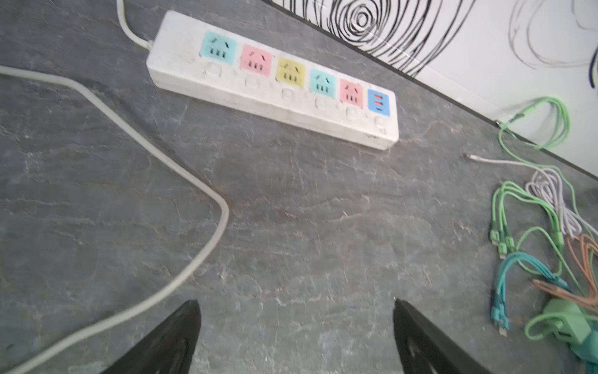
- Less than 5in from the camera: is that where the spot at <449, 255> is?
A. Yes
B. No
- B.
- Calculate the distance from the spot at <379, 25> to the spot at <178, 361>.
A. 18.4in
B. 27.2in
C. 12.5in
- A.
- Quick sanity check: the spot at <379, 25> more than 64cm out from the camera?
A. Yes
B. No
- B.
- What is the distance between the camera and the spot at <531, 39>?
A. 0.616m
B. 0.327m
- B.
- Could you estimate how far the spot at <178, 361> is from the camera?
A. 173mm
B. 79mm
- B.
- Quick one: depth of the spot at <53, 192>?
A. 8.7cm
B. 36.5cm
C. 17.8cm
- C.
